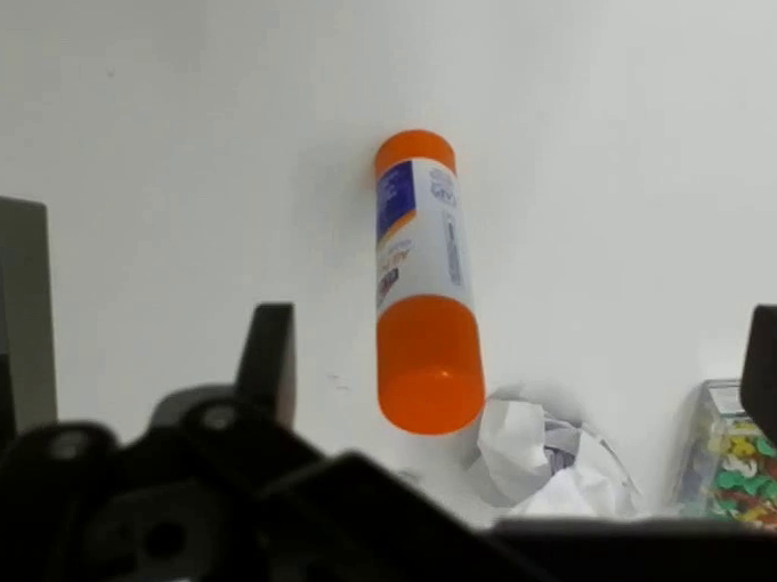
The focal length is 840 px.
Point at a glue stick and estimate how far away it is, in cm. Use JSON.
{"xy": [430, 371], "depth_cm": 20.0}
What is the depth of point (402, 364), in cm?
20.3
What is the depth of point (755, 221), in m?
0.30
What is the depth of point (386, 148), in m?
0.27
